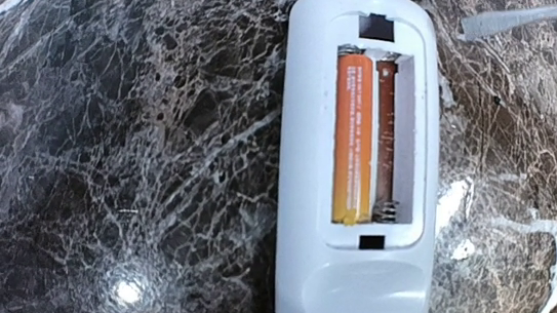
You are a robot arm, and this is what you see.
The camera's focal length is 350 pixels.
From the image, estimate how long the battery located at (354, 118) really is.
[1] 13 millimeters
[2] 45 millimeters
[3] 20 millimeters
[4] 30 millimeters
2
